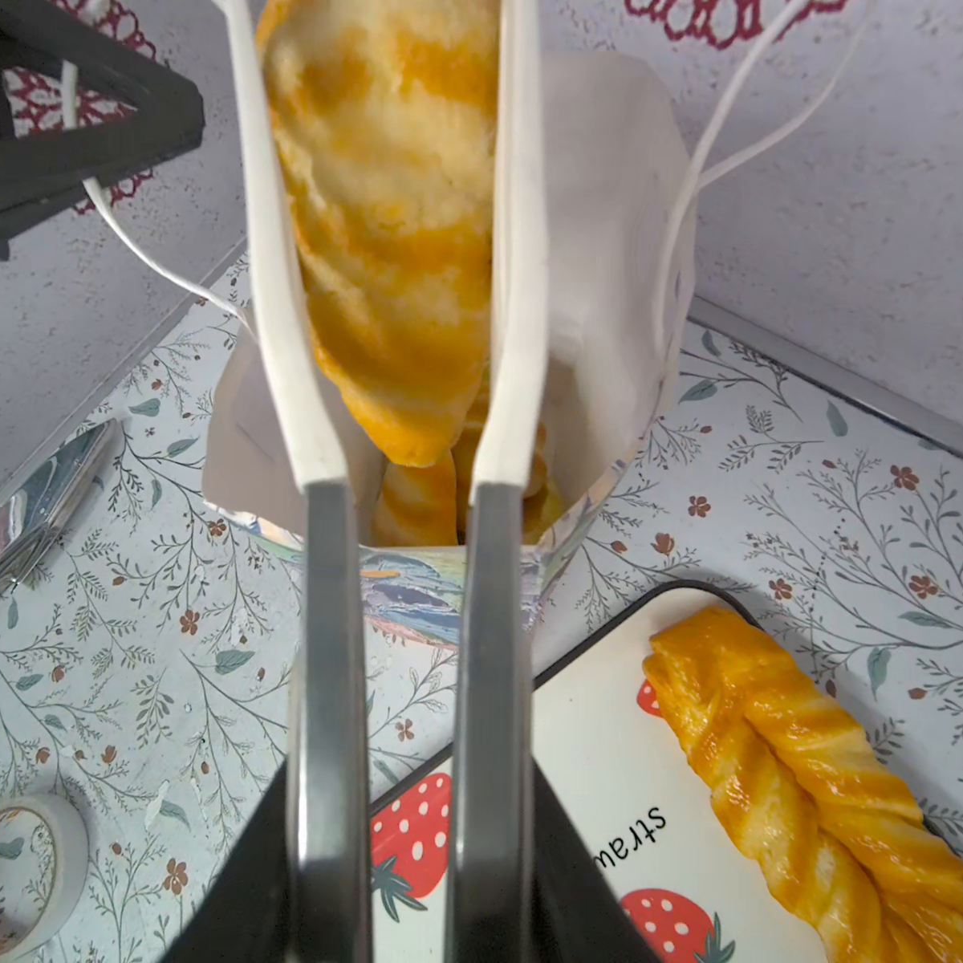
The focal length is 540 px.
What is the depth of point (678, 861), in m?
0.333
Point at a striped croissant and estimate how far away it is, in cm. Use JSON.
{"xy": [810, 804], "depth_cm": 31.1}
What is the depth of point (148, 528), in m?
0.485
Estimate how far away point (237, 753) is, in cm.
40.3
